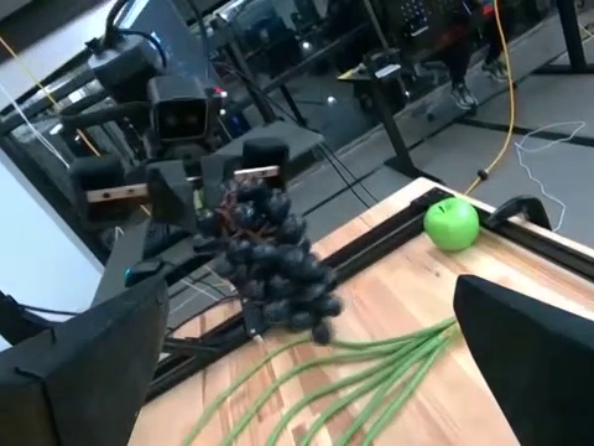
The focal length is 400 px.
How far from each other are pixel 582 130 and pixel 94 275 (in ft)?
12.116

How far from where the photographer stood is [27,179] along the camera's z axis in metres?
3.194

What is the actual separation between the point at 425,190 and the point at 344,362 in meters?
0.426

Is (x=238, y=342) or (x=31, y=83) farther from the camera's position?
(x=31, y=83)

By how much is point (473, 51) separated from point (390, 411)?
9.901 ft

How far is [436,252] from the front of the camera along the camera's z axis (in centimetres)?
67.2

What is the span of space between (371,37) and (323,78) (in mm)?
564

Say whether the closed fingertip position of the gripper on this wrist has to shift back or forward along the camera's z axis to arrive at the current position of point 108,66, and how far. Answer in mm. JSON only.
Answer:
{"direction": "forward", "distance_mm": 237}

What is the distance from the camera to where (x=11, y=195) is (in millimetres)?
2978

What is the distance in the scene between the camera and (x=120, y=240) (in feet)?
4.811

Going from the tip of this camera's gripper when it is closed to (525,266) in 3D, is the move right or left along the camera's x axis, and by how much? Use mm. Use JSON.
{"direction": "right", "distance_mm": 305}

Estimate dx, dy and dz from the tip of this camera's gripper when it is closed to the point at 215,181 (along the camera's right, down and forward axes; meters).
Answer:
(-0.075, -0.053, 0.227)

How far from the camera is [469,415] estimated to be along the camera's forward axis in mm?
428

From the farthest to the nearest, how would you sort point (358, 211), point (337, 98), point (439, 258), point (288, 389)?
1. point (337, 98)
2. point (358, 211)
3. point (439, 258)
4. point (288, 389)

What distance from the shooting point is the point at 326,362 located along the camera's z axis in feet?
1.921

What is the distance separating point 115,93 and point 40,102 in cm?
345.1

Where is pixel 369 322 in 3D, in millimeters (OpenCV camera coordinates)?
(109, 151, 612)

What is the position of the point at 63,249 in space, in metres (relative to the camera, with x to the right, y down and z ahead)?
(-1.942, 0.221, 3.228)

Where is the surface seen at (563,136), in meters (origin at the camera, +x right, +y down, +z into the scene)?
(1.530, -0.494, 2.346)

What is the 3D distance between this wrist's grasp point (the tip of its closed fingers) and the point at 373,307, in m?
0.548

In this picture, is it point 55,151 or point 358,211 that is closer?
point 358,211

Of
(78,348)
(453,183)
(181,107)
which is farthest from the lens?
(453,183)

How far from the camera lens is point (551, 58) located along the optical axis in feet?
10.842

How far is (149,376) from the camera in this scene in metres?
0.092

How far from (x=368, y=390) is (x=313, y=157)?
2.204 feet

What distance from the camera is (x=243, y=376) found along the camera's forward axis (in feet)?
2.113
